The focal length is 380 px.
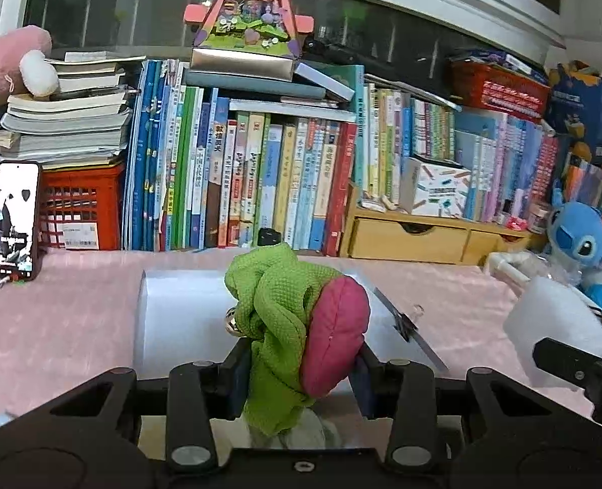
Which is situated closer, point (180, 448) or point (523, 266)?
point (180, 448)

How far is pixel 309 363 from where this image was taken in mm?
129

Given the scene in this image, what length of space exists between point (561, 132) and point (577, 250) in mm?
306

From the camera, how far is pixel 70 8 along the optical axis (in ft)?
1.978

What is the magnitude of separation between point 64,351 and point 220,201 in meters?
0.345

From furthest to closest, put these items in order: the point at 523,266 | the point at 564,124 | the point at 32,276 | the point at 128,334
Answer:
the point at 564,124, the point at 523,266, the point at 32,276, the point at 128,334

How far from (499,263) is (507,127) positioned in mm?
274

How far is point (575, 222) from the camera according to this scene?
23.22 inches

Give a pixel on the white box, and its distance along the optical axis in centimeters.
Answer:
(175, 311), 42.3 centimeters

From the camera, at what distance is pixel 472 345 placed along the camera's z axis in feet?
1.472

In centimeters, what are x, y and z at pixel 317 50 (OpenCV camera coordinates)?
(2.8, -33.5, 58.9)

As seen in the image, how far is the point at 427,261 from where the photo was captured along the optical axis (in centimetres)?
67.6

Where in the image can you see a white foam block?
[553,321]

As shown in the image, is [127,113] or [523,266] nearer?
[127,113]

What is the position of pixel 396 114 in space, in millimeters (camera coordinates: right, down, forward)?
(171, -235, 634)

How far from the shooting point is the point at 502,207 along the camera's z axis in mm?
699

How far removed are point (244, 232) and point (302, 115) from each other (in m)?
0.215

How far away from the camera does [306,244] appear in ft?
2.193

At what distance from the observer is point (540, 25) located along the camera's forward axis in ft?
2.222
